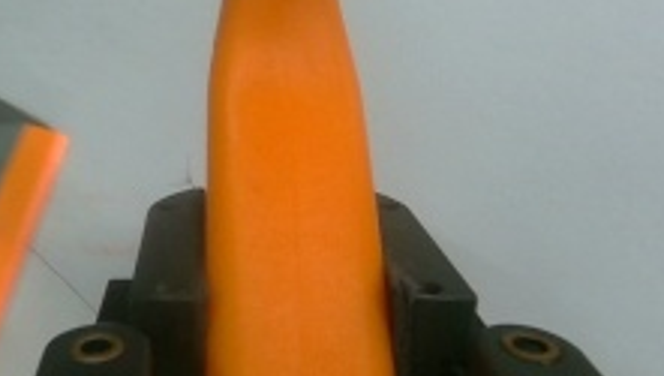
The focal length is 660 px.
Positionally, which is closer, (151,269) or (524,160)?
(151,269)

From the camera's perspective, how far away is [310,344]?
0.079m

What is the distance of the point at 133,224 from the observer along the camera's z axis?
222 millimetres

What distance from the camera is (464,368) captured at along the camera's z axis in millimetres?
80

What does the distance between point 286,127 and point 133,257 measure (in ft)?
0.449

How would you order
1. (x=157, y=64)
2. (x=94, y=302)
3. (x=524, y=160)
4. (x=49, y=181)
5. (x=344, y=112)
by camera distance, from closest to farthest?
1. (x=344, y=112)
2. (x=94, y=302)
3. (x=49, y=181)
4. (x=524, y=160)
5. (x=157, y=64)

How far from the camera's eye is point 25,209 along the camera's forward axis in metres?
0.218

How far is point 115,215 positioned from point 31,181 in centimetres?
3.5

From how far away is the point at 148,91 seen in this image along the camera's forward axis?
10.29 inches

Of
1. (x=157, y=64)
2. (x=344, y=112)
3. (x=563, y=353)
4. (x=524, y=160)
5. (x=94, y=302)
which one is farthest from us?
(x=157, y=64)

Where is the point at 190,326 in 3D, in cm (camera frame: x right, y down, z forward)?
(-1.7, 1.6, 7.6)

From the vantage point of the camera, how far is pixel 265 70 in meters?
0.099

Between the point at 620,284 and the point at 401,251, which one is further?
the point at 620,284

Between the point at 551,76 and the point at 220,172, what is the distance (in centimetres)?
21.5

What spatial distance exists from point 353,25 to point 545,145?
95mm

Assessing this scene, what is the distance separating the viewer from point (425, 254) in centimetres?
9.0

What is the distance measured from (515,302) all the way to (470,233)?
0.027 meters

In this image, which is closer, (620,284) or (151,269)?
(151,269)

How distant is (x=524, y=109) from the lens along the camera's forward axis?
0.869 feet

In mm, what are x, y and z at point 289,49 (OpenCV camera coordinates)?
(-7, -21, 102)

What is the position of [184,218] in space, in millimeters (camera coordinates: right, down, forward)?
(-23, 5, 99)

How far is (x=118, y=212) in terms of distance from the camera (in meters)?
0.224

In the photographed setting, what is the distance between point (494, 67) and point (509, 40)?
0.018m
